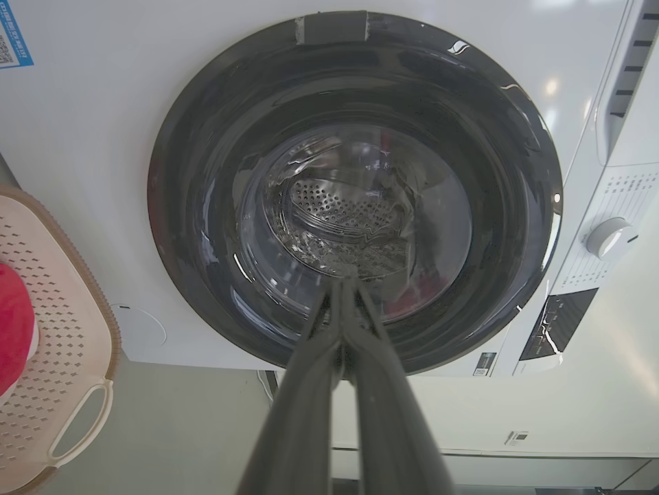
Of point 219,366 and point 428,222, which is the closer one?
point 428,222

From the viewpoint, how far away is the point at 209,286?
502 mm

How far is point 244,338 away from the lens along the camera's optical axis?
54.4cm

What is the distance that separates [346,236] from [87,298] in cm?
38.5

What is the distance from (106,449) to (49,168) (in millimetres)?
577

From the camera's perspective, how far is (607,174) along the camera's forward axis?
427 mm

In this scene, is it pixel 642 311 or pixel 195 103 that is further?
pixel 642 311

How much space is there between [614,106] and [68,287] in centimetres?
75.6

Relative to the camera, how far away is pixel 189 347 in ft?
2.178

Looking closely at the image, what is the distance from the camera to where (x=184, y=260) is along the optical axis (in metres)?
0.477

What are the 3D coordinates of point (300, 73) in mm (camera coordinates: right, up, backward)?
(-31, 188, -369)

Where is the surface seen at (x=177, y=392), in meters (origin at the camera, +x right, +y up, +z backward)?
(-0.439, -0.418, -0.966)

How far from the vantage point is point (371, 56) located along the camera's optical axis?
351 mm

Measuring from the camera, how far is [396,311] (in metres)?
0.526

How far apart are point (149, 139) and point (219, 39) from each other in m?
0.161

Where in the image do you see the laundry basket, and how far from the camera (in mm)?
(68, 323), 497 mm

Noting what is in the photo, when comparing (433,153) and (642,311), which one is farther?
(642,311)

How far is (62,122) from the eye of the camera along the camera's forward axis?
18.27 inches
